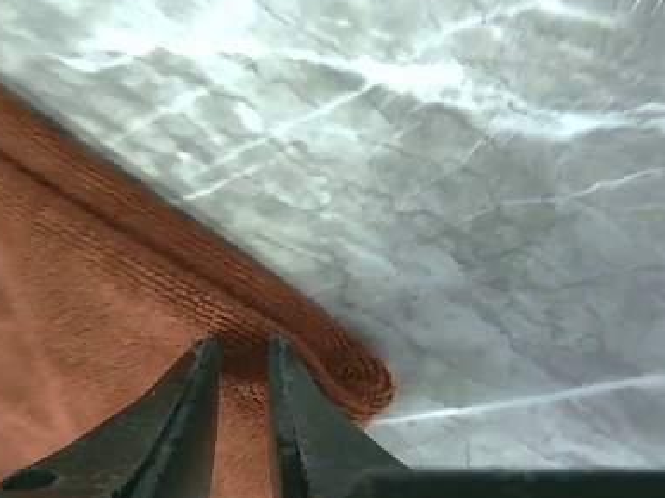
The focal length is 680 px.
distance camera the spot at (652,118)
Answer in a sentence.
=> The spot at (652,118) sits 114 millimetres from the camera.
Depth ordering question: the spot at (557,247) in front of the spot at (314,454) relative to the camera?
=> no
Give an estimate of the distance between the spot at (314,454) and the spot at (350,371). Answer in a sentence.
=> As the crow flies, the spot at (314,454) to the spot at (350,371) is 77 millimetres.
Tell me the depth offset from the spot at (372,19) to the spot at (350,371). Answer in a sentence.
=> Along the optical axis, the spot at (350,371) is offset behind the spot at (372,19) by 44 millimetres.
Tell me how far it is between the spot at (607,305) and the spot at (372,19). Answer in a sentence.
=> In the real scene, the spot at (607,305) and the spot at (372,19) are separated by 70 millimetres, point to point.
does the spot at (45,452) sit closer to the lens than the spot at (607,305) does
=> no
